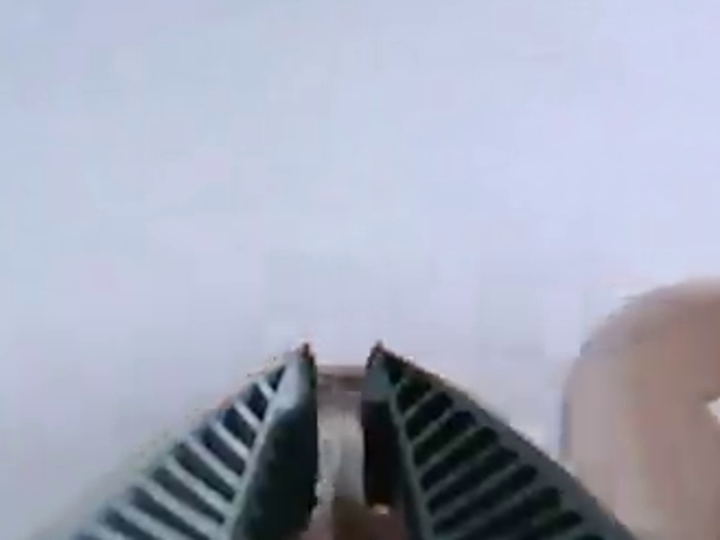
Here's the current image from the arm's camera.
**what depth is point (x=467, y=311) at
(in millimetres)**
275 mm

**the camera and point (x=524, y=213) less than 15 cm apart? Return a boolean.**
false

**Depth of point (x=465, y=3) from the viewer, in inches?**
13.0 in

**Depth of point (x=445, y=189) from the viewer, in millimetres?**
294 mm

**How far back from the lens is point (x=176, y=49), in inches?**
13.0 in

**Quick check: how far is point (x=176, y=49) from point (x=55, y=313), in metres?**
0.100 m

